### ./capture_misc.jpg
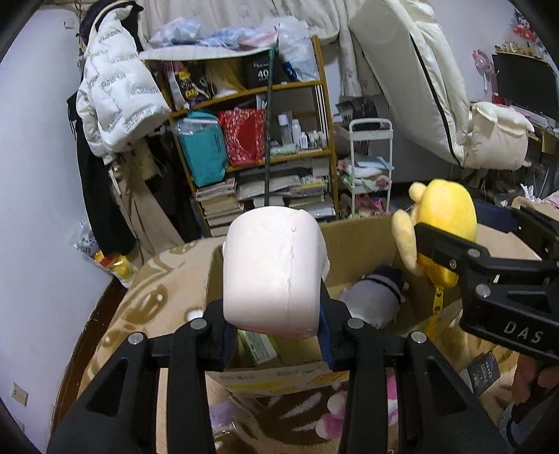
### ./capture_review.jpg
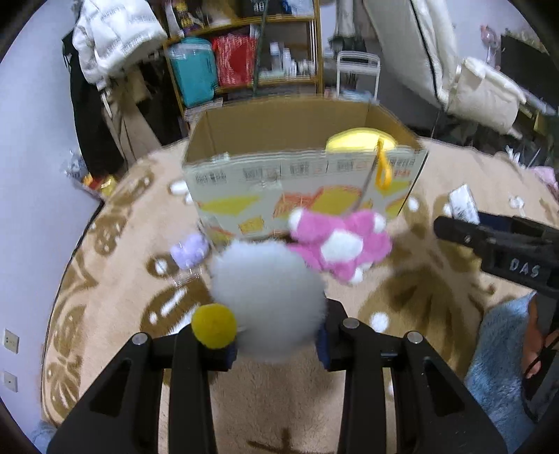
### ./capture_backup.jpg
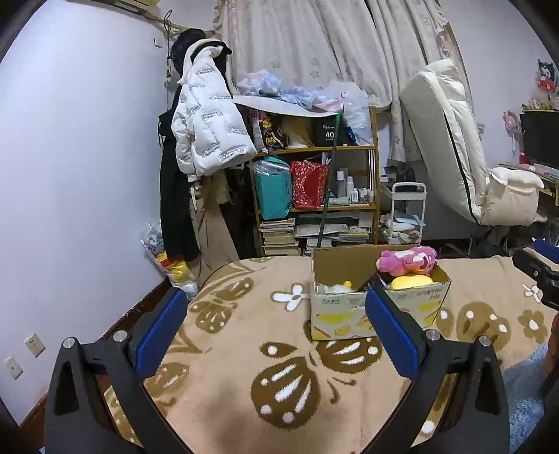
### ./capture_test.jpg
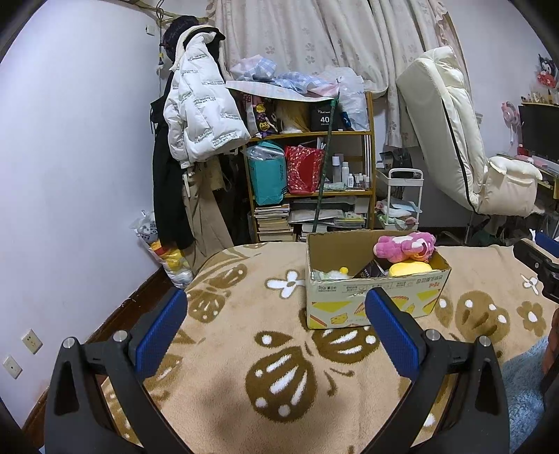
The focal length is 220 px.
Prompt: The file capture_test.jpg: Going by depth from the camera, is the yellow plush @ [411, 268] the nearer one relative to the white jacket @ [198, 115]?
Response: yep

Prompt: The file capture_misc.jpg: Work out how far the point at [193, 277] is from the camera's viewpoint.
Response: 36.8 centimeters

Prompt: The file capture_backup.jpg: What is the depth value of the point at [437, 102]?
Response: 57.2 centimeters

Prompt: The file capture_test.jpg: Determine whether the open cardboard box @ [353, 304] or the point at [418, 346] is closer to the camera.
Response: the point at [418, 346]

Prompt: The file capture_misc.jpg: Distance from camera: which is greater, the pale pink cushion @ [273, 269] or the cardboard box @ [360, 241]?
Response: the cardboard box

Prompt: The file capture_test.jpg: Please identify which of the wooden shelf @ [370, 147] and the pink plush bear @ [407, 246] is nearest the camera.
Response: the pink plush bear

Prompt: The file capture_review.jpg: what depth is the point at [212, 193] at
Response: 18.1 centimeters

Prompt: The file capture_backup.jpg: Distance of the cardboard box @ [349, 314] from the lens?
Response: 29.7 centimeters

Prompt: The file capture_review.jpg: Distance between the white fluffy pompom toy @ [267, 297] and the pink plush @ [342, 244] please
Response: 12.8 centimeters

